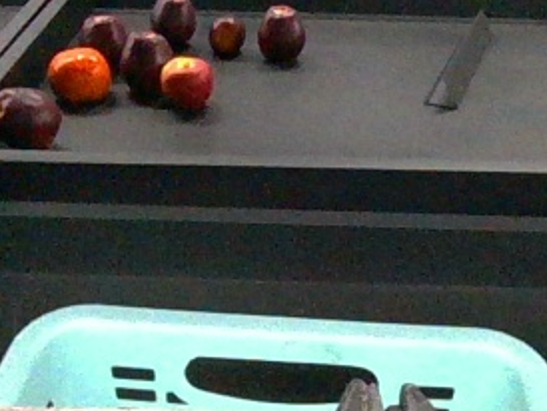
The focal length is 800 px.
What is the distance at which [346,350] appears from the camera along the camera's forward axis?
427 millimetres

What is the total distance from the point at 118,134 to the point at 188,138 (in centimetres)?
9.6

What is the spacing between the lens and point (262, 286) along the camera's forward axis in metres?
0.777

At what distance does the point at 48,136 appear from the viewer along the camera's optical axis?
101.6cm

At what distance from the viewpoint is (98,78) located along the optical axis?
115.6 cm

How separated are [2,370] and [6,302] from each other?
357mm

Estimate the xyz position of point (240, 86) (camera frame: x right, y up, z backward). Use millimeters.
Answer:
(-49, 180, -1224)

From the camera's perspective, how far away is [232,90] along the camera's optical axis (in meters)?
1.217

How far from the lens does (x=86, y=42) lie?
1.231 meters

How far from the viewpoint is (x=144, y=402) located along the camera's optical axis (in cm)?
45.5

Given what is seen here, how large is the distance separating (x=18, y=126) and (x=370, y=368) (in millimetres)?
699

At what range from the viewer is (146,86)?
1180mm

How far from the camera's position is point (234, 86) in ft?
4.018

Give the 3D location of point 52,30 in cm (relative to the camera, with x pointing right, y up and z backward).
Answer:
(-34.2, 27.1, -126.5)

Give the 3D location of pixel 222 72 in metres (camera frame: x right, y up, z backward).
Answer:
(-0.079, 0.208, -1.271)
